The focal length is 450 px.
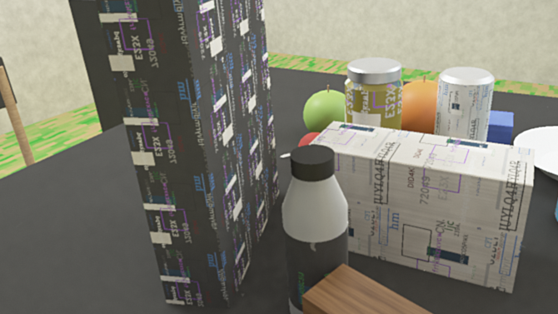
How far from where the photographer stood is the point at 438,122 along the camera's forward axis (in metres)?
0.46

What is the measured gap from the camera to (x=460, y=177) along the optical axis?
33.3 cm

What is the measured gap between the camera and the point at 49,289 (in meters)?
0.41

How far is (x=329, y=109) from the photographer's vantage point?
0.60m

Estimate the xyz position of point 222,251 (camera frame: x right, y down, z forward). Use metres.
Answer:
(-0.042, 0.071, 0.344)

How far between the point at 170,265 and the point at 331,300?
0.14 metres

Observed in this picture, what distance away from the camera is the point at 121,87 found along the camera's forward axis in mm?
295

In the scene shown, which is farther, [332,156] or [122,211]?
[122,211]

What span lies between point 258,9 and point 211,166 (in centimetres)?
17.4

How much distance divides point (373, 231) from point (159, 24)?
24.5 centimetres

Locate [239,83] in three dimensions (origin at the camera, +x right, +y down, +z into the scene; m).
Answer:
(-0.032, -0.060, 0.367)

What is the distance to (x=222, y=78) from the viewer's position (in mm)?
329

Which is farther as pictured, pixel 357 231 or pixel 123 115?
pixel 357 231

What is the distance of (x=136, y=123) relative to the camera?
0.31 m

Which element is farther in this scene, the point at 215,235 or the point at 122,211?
the point at 122,211

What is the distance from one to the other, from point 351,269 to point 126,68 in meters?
0.20

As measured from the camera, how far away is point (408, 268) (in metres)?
0.39
